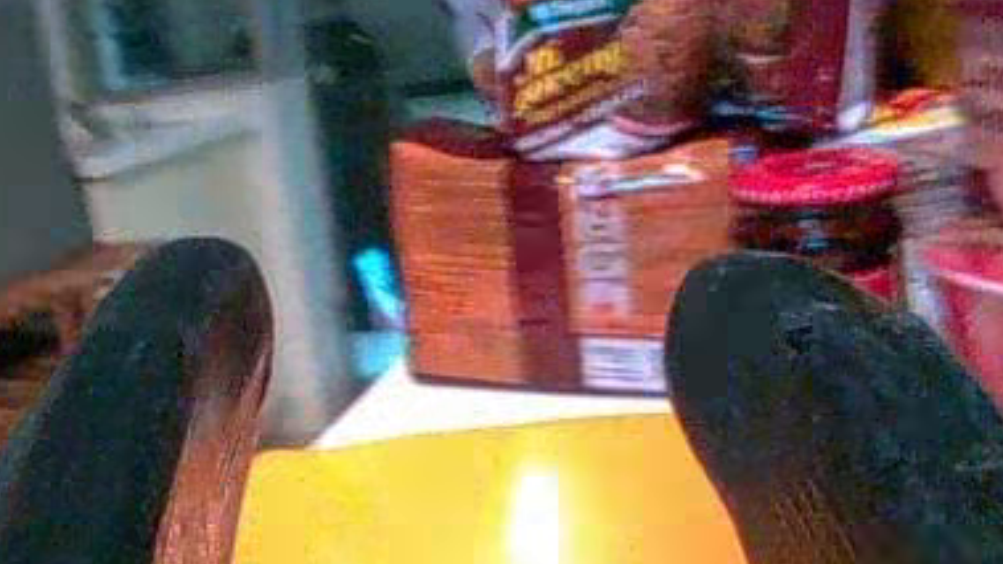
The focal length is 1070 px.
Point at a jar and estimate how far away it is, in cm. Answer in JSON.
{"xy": [816, 207], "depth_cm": 37.5}
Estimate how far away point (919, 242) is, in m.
0.371
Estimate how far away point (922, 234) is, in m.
0.379
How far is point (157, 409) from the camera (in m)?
0.071
